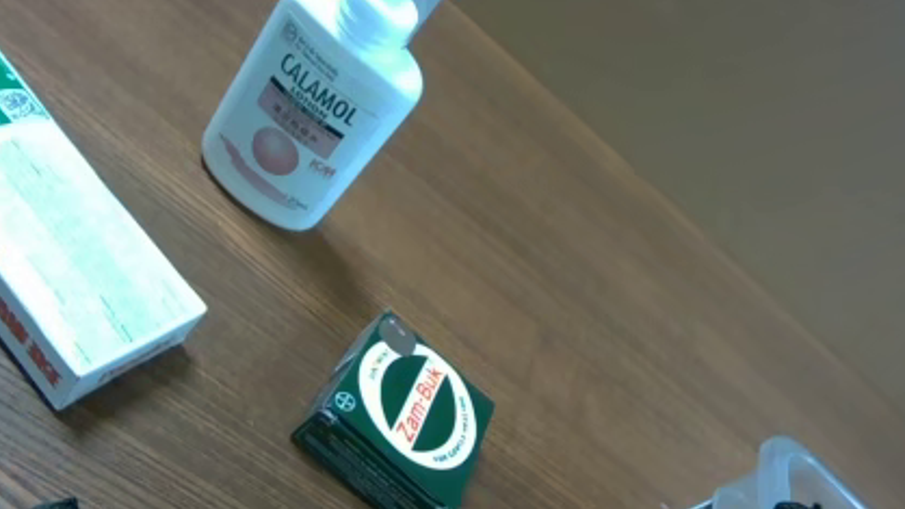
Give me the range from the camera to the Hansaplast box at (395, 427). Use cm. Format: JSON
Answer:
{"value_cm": 25.2}
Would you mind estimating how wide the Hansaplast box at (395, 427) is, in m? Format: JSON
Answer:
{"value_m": 0.064}
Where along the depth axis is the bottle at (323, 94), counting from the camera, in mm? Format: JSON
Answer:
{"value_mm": 261}
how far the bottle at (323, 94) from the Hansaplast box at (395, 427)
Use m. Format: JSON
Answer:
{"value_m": 0.125}
